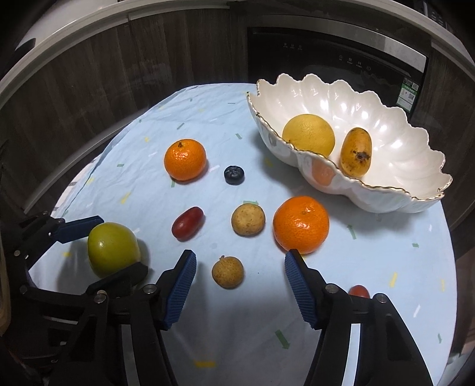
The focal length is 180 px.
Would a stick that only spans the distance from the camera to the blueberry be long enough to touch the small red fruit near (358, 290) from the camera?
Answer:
yes
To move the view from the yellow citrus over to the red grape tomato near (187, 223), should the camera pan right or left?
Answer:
left
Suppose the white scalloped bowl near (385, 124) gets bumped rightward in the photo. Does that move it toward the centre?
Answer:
no
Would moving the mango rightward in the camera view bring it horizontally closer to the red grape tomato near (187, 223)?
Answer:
no
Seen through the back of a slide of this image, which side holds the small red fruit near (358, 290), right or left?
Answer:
left
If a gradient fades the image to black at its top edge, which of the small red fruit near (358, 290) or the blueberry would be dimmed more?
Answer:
the blueberry
